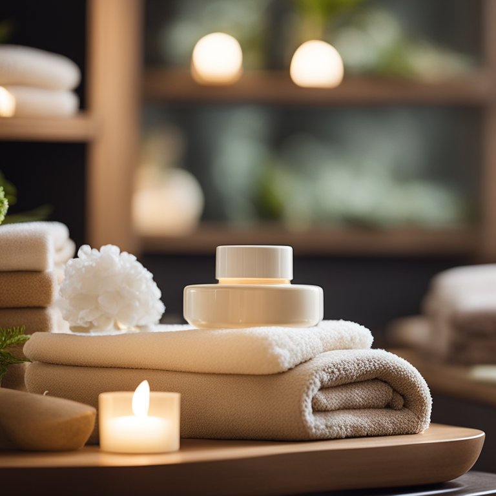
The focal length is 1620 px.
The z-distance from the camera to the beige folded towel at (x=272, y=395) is 90.9 cm.
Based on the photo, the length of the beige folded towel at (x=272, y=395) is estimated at 22.8 cm.
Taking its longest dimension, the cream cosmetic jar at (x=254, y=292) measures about 8.2 cm.
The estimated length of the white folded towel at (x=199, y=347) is 19.9 cm.
